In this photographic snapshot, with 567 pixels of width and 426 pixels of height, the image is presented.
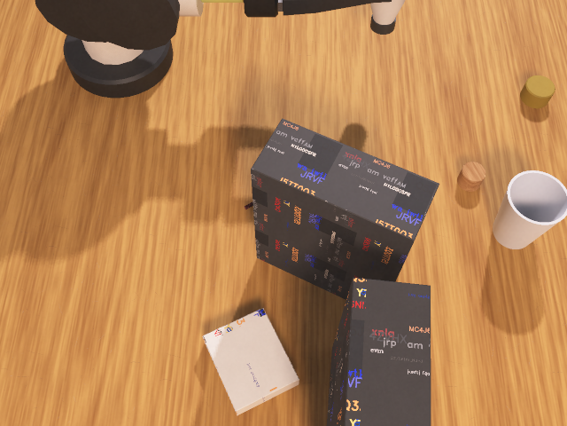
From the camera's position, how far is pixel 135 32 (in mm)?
699

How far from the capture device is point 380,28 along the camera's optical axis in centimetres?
74.4

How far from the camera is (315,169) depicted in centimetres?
54.4

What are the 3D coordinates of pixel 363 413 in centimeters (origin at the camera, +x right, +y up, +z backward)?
(5.7, -14.2, -43.8)

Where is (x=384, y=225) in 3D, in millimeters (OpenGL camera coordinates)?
(85, -11, -519)

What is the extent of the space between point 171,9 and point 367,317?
0.40 m

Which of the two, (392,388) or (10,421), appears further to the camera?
(10,421)

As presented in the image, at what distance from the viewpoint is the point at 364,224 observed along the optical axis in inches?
20.87

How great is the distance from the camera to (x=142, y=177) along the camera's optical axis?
76.8 cm

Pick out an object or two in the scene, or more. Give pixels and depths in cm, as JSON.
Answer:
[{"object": "cup", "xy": [532, 203], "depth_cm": 71.6}]

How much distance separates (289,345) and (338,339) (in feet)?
0.35

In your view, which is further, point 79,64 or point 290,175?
point 79,64

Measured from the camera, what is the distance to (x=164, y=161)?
779 millimetres

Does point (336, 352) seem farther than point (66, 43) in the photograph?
No

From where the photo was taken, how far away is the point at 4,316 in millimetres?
682

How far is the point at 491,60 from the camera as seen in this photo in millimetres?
862

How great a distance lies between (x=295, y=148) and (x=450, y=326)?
283 millimetres

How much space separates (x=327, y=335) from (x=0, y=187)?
438 mm
